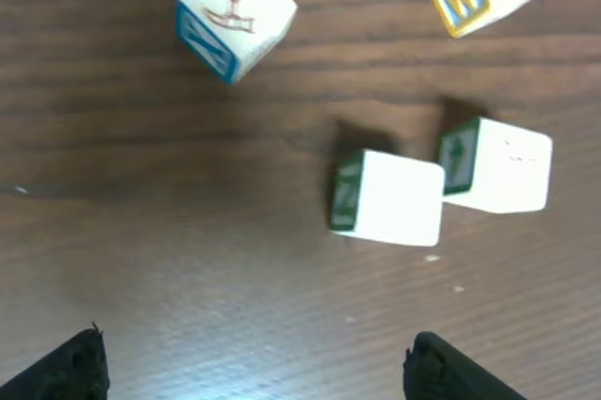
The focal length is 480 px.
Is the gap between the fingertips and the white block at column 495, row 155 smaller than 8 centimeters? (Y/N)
N.
